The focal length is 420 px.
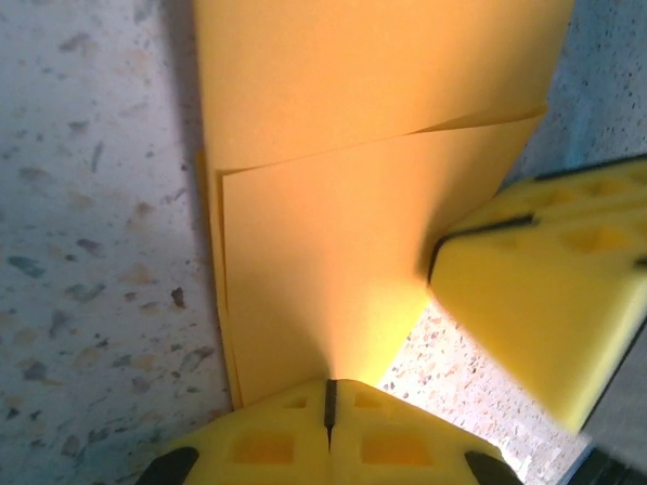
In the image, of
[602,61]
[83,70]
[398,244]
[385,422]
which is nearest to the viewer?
[83,70]

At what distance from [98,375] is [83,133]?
3.4 centimetres

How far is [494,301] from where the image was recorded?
84 millimetres

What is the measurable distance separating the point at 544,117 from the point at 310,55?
0.273ft

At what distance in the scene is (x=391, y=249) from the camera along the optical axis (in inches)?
3.52

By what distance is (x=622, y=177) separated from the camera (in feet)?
0.323

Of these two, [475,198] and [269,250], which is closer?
[269,250]

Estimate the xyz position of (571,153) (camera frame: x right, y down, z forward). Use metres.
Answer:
(0.080, -0.029, 0.135)

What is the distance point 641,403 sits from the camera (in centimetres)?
7.4

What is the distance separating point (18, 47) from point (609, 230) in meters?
0.095

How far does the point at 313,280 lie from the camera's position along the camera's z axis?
7.8cm

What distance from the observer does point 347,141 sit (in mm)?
73

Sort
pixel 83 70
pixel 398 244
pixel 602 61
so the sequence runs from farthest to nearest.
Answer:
1. pixel 602 61
2. pixel 398 244
3. pixel 83 70

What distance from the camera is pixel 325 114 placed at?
0.223 feet

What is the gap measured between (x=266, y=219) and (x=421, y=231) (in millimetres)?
40

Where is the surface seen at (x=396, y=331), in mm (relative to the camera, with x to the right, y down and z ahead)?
(18, 22, 101)

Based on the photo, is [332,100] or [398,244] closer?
[332,100]

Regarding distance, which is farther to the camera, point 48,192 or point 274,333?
point 274,333

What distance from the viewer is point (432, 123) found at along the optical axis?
85 millimetres

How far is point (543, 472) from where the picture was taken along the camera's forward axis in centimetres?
24.5

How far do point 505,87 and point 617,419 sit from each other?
0.073 m

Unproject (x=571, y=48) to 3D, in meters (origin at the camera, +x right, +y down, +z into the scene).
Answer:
(0.068, -0.053, 0.115)

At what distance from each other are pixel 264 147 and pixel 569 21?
9.7cm
